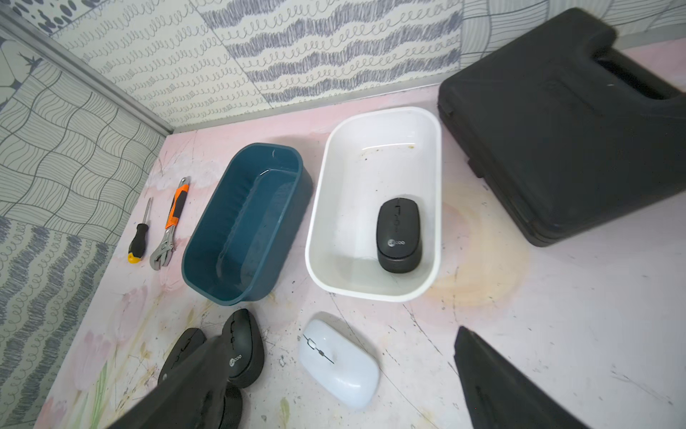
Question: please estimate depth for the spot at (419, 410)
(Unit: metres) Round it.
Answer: 0.26 metres

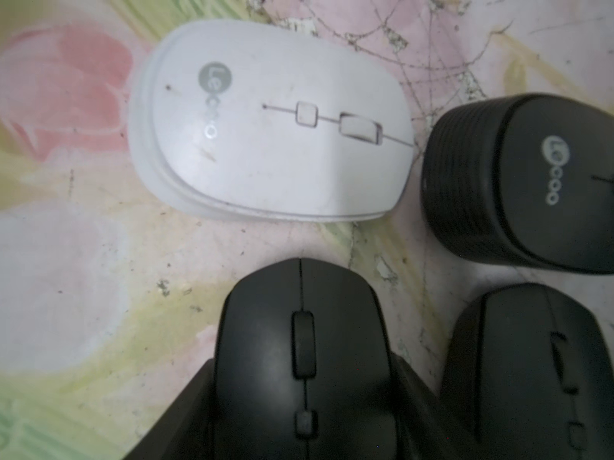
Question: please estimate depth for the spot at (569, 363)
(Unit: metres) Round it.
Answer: 0.09 metres

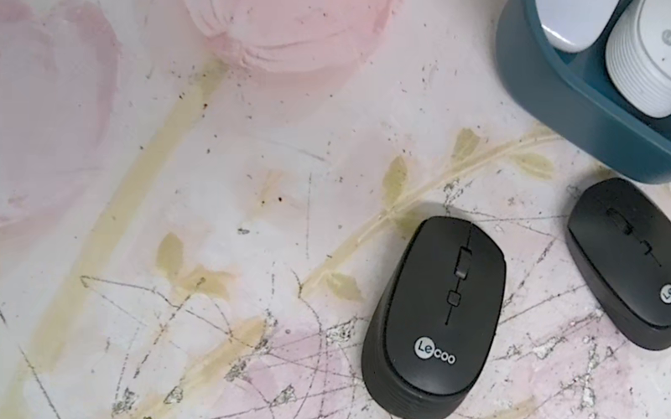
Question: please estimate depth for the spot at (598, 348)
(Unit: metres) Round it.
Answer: 0.30 metres

